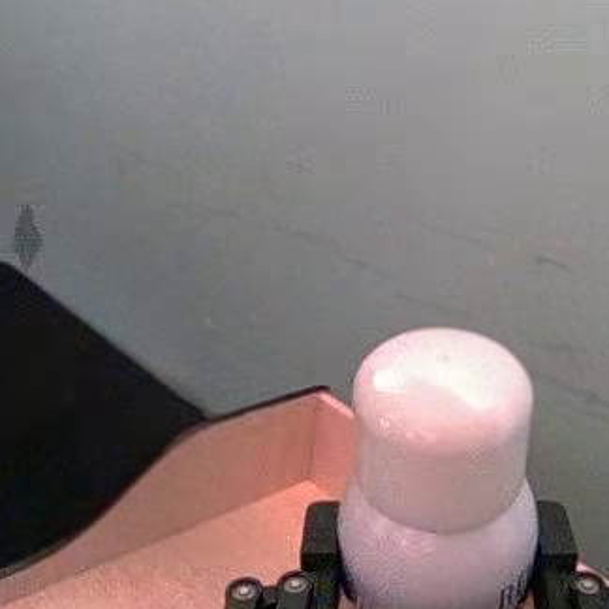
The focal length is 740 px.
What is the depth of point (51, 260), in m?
0.762
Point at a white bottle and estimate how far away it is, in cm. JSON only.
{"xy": [437, 512], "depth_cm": 12.8}
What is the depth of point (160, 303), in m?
0.632
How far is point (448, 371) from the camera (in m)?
0.128
